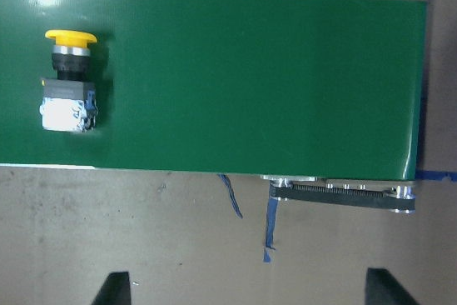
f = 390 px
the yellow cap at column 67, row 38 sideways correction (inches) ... left: 5.3
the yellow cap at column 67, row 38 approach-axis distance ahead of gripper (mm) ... 168
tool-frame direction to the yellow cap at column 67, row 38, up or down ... up
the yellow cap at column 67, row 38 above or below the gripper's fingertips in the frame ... above
